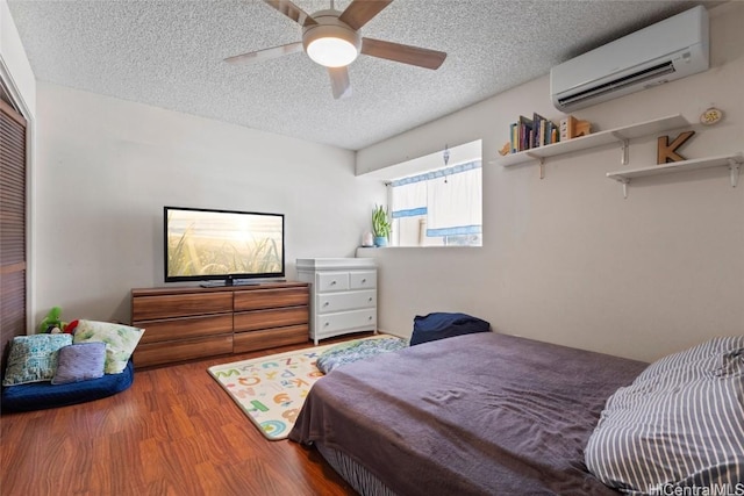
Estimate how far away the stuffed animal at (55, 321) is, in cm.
281.3
